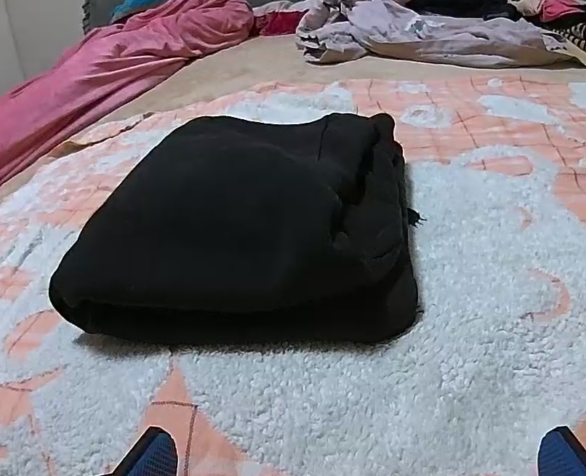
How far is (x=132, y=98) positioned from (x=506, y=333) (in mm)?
1073

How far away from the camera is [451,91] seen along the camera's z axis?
23.32 inches

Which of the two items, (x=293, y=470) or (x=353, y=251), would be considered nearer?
(x=293, y=470)

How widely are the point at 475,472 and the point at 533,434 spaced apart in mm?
29

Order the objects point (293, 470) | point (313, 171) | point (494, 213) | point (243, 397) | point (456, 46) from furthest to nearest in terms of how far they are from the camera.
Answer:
point (456, 46)
point (494, 213)
point (313, 171)
point (243, 397)
point (293, 470)

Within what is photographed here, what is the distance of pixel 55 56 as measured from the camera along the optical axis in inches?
95.62

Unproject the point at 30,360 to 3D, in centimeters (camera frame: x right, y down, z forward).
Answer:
(-17.0, 6.9, 24.3)

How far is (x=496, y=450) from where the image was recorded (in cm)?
14.3

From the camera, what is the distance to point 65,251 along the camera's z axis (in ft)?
1.205

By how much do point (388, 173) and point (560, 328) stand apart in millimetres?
151

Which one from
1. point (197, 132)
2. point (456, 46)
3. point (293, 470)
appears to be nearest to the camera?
point (293, 470)

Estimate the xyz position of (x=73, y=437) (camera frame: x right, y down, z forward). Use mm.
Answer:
(-112, 92, 187)

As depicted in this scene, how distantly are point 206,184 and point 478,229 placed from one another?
0.173 m

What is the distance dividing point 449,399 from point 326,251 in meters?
0.084

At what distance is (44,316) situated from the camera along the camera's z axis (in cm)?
28.6

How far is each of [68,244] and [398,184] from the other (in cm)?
29.0

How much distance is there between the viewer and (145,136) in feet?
2.079

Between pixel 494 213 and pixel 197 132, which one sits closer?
pixel 494 213

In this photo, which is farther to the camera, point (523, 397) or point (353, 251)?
point (353, 251)

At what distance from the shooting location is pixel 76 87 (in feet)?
2.903

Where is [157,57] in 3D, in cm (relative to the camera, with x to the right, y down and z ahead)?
(-40.6, -54.0, 120.8)

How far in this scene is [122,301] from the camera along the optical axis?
0.217 metres

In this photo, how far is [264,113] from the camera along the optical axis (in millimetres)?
586
